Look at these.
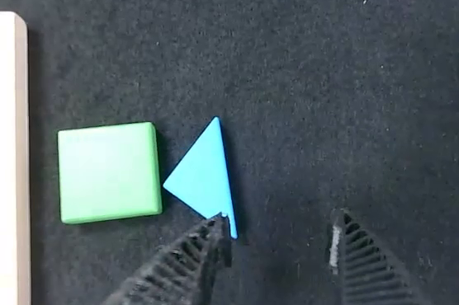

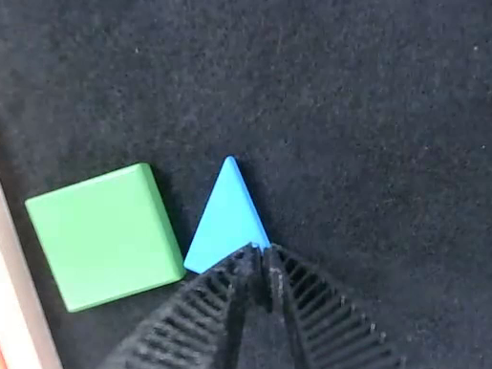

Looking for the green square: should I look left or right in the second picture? Left.
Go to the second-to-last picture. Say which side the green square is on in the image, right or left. Left.
